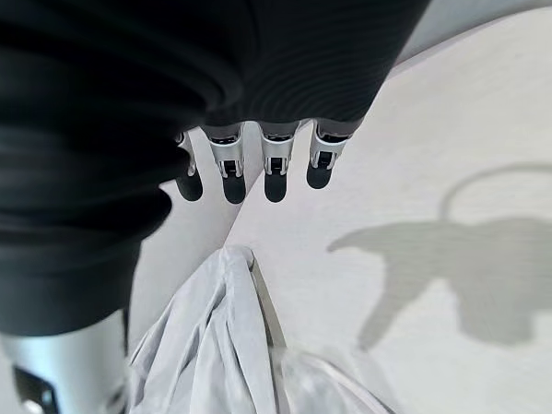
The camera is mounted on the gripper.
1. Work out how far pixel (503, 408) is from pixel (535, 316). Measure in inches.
About 2.4 in, straight-line.
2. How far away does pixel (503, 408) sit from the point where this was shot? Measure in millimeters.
174 mm, roughly.
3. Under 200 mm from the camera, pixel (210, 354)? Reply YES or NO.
NO
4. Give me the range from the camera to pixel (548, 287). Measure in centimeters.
Approximately 18.9 cm.
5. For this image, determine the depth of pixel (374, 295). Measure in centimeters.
Roughly 25.8 cm.
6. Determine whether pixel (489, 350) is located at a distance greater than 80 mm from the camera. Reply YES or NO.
YES
